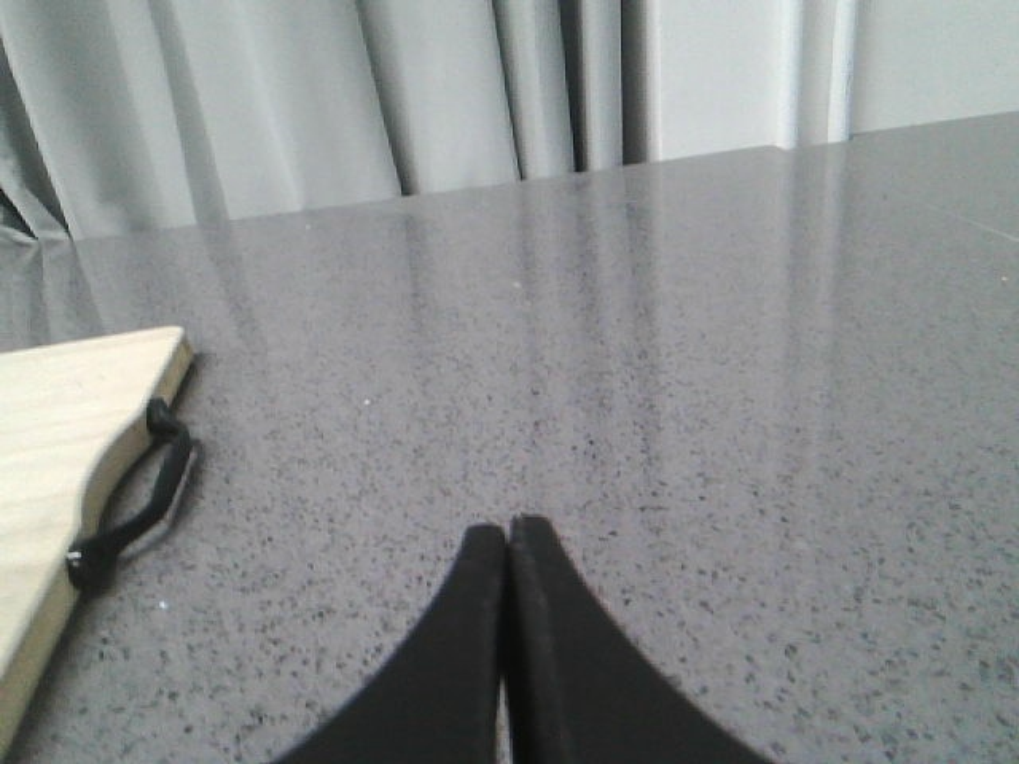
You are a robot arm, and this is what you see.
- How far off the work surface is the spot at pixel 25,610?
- approx. 0.019m
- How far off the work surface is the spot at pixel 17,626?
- approx. 0.019m
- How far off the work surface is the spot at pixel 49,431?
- approx. 0.019m
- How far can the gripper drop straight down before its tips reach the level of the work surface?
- approx. 0.082m
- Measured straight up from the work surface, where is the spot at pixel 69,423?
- approx. 0.018m
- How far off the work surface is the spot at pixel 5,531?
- approx. 0.019m
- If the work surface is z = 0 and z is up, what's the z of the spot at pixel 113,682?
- approx. 0.000m
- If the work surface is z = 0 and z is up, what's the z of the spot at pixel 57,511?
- approx. 0.019m
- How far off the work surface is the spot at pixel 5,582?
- approx. 0.019m
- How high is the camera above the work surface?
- approx. 0.161m
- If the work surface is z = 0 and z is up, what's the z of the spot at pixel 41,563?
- approx. 0.019m
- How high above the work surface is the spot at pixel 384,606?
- approx. 0.000m
